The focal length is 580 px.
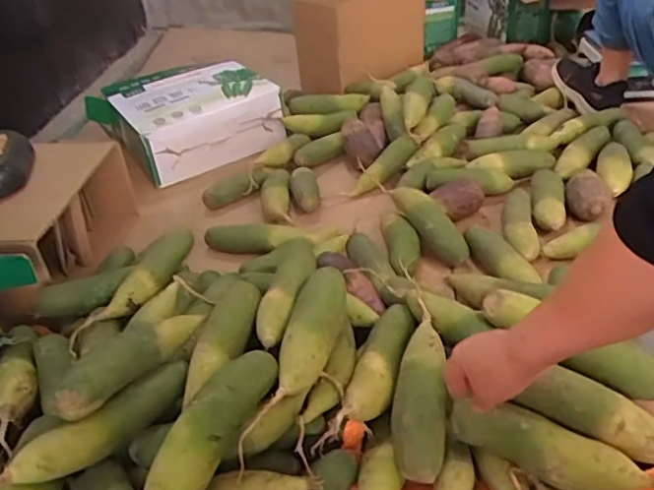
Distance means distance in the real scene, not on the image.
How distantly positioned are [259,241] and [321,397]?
0.451m

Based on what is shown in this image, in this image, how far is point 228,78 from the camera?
1.511 metres

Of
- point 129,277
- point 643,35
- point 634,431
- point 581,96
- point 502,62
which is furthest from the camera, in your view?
point 502,62

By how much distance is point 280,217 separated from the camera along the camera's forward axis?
1157 mm

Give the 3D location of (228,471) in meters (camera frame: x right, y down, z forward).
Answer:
(-0.107, 0.247, 0.629)

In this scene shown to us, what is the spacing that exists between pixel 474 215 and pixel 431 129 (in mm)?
307

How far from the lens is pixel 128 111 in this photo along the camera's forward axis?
1.377 meters

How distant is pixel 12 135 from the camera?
42.41 inches

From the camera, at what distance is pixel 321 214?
1.182 metres

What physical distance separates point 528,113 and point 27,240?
3.782 ft

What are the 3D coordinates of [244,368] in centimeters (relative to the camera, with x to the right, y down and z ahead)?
(-9.0, 13.6, 63.5)

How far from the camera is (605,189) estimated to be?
1.090 metres

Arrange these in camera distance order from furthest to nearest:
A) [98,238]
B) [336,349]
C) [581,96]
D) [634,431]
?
[581,96]
[98,238]
[336,349]
[634,431]

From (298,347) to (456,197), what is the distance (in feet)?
1.828

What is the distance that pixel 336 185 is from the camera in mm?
1328

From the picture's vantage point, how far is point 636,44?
111.0cm

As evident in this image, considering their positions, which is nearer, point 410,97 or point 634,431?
point 634,431

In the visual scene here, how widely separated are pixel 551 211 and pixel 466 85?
1.737ft

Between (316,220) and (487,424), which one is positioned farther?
(316,220)

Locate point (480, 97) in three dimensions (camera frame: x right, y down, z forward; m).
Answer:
(0.391, -0.376, 1.475)

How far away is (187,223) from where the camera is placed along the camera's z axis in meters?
1.225

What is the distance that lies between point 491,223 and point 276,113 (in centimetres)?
60.4

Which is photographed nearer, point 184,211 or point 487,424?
point 487,424
